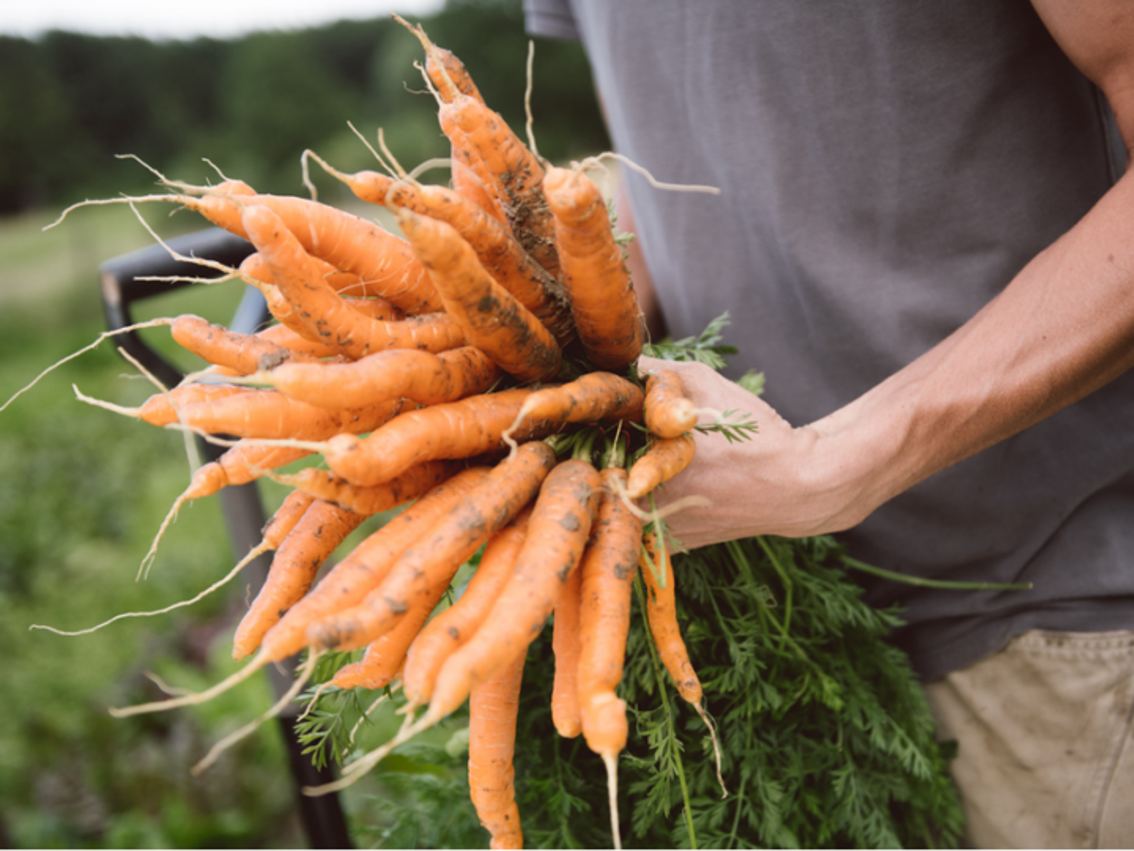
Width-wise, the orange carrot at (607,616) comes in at 2.3 cm.
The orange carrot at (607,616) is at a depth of 37.5 cm.
